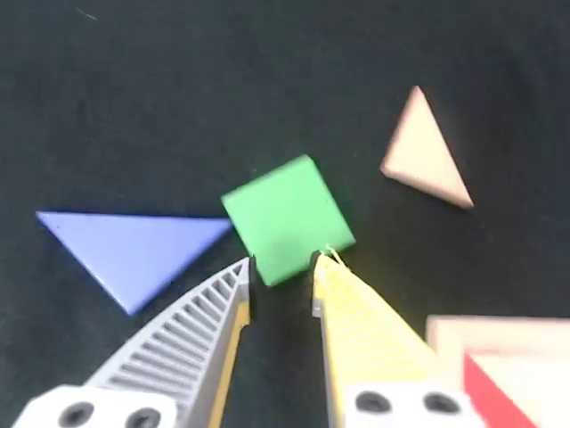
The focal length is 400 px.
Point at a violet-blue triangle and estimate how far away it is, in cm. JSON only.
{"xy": [134, 251], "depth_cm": 14.0}
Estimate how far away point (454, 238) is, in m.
0.155
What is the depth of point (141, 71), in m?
0.156
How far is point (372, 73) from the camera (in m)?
0.162
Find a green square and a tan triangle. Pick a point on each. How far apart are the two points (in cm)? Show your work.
Green square: pixel (287, 218), depth: about 14.3 cm
Tan triangle: pixel (427, 156), depth: about 15.0 cm
Gap across the image: about 5.7 cm
Depth gap = 15.0 - 14.3 = 0.7 cm
Straight-line distance = sqrt(gap across the image^2 + depth gap^2) = sqrt(5.7^2 + 0.7^2) = 5.7 cm
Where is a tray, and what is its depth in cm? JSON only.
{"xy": [499, 333], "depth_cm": 14.8}
